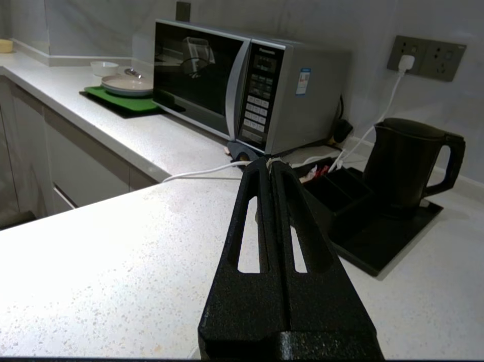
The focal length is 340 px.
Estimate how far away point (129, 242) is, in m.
0.52
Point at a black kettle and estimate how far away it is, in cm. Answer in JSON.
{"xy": [410, 141], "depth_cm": 64.7}
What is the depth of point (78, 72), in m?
1.41
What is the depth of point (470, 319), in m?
0.49
